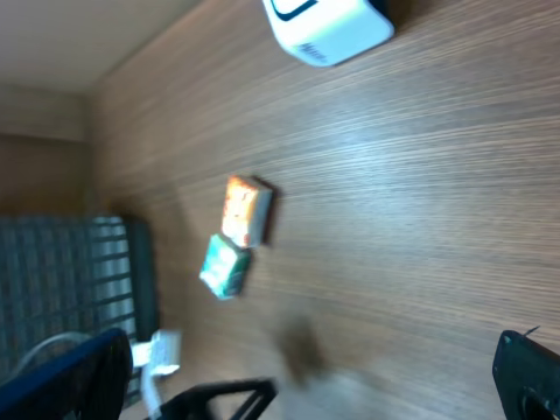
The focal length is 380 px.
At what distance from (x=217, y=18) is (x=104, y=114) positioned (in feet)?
1.43

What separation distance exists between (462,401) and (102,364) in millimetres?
297

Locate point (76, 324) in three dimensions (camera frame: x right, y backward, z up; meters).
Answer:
(-0.318, -0.623, -0.181)

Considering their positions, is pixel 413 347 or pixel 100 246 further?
pixel 100 246

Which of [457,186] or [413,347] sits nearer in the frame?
[457,186]

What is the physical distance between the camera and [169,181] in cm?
62.4

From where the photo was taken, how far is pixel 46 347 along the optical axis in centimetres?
59.7

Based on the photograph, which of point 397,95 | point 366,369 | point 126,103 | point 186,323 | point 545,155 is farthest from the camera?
point 126,103

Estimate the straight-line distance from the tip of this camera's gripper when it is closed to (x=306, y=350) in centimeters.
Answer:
34.5

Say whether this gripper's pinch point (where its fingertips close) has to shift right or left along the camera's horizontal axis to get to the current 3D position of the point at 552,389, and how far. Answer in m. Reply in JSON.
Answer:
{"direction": "right", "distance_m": 0.044}

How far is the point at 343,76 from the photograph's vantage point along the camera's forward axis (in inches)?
13.79

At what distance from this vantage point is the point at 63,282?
613mm

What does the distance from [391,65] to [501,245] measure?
169 mm

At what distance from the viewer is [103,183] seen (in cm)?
86.0

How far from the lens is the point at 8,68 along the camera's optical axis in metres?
0.78

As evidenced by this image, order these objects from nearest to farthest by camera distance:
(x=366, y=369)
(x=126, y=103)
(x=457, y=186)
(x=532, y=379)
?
(x=532, y=379) → (x=457, y=186) → (x=366, y=369) → (x=126, y=103)

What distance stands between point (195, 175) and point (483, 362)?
43.3cm

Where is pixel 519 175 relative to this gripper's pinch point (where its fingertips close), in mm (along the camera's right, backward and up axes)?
(156, -150, 58)

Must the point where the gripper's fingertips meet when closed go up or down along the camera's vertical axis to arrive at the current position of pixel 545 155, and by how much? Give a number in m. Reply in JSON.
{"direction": "up", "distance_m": 0.070}

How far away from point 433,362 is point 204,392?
194 mm

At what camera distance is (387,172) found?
32.2cm

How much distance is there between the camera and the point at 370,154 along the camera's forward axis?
0.33 m

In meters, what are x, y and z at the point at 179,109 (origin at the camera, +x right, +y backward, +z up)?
(-0.150, -0.585, 0.152)

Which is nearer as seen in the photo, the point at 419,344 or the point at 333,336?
the point at 419,344

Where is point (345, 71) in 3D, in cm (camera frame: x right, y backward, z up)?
(6.2, -34.7, 12.9)

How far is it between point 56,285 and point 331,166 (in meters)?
0.48

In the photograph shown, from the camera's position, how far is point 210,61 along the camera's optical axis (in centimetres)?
51.3
